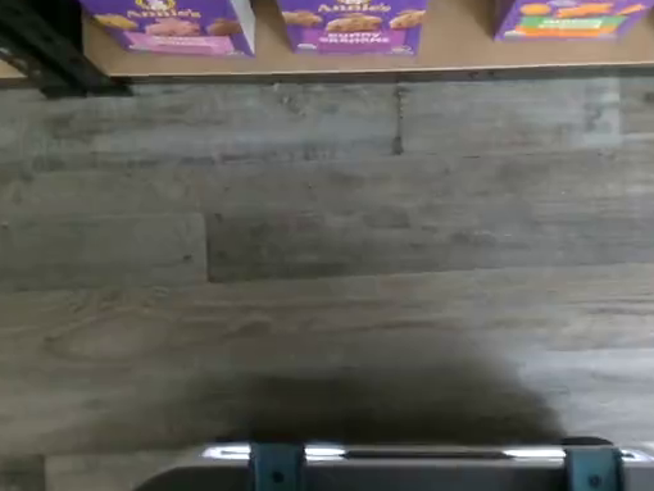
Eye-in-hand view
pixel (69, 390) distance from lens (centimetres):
93.1
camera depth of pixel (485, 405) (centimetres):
90.4
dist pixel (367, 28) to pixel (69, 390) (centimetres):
53.9
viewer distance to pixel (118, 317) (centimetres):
93.6
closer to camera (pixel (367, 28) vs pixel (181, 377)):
pixel (367, 28)
